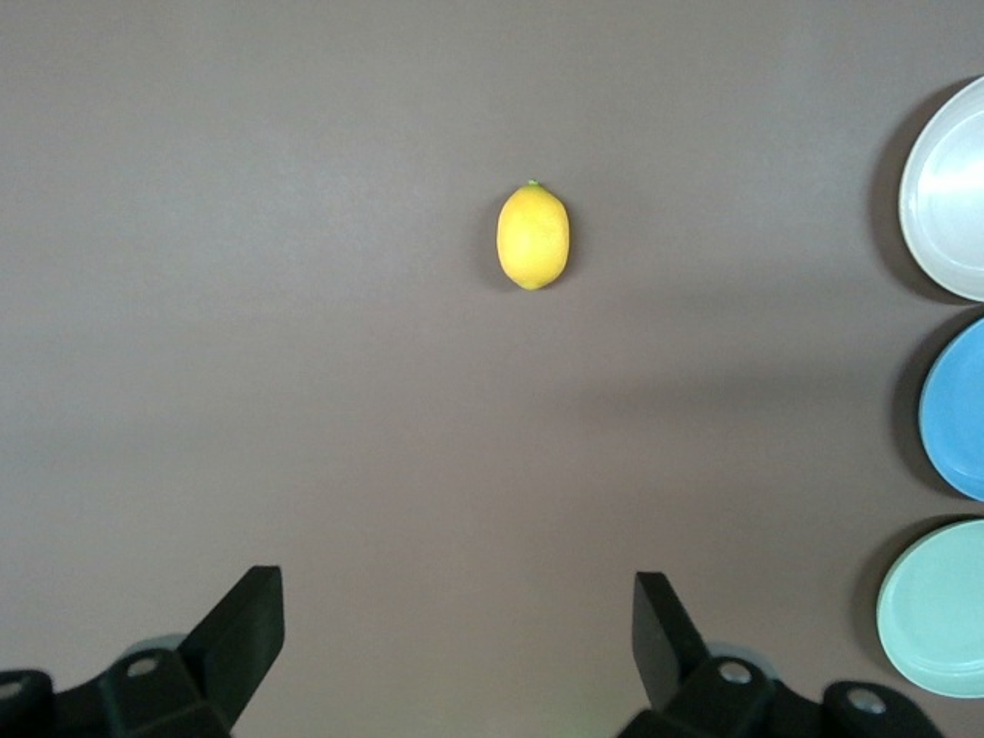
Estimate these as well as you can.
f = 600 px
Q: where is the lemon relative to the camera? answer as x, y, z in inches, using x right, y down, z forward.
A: (1.2, -4.8, 19.5)
